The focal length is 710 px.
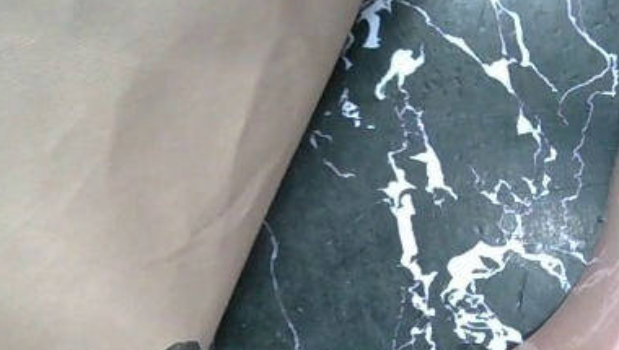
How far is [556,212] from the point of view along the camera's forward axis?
24.7 cm

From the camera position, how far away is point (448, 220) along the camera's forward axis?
0.263 meters

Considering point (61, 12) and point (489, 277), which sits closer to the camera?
point (61, 12)

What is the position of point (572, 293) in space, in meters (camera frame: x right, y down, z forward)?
(0.094, 0.043, 0.245)

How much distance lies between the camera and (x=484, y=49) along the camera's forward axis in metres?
0.244

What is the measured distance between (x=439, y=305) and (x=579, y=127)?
86mm

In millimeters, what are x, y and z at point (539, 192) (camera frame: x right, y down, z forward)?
(82, 7, 247)

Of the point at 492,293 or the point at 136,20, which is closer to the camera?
the point at 136,20

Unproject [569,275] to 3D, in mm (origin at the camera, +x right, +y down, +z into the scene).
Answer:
(95, 37, 250)

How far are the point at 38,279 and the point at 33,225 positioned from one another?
2.2cm

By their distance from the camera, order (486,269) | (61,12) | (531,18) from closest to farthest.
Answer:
(61,12) < (531,18) < (486,269)

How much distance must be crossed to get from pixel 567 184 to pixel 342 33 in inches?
3.70

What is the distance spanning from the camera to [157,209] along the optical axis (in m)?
0.207

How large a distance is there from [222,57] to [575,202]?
0.134 meters

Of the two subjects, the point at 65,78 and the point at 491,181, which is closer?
the point at 65,78

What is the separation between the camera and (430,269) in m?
0.270

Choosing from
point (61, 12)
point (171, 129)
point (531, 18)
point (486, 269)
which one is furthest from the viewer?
point (486, 269)

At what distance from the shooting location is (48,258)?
7.77 inches

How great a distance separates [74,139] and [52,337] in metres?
0.080

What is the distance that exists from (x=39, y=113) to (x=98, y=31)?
0.023m

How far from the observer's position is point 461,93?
0.822 ft

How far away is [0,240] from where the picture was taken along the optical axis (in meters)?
0.185

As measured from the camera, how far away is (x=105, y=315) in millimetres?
228
